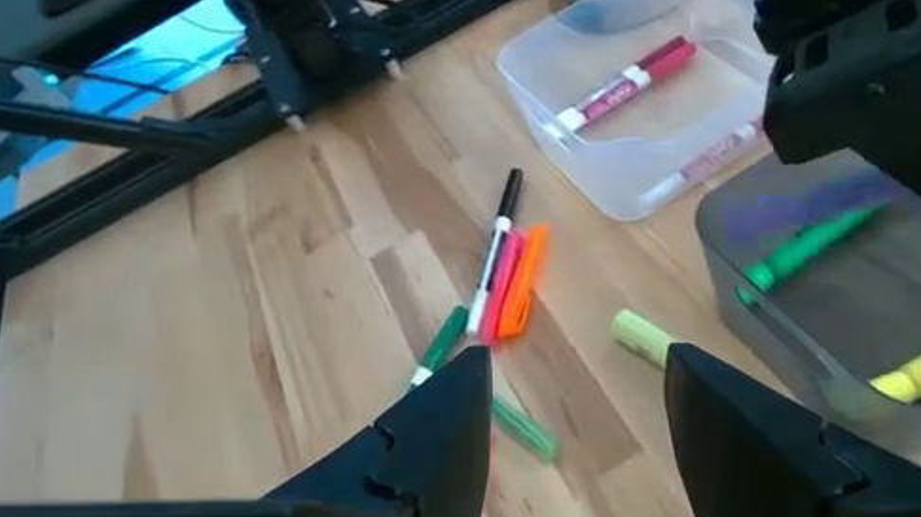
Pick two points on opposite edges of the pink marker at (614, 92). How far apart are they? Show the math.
Actual size ≈ 12.1 cm
Edge pixels: (564, 124), (694, 43)
Size in the image = √((694 − 564)² + (124 − 43)²) = 153 px
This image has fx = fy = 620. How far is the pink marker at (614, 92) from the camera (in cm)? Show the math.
Distance = focal length × actual size / size in the image = 620 × 12.1 / 153 = 49.0 cm
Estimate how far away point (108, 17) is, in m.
0.760
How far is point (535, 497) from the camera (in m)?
0.320
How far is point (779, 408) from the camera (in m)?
0.078
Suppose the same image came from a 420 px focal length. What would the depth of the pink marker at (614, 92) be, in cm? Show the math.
Distance = focal length × actual size / size in the image = 420 × 12.1 / 153 = 33.2 cm
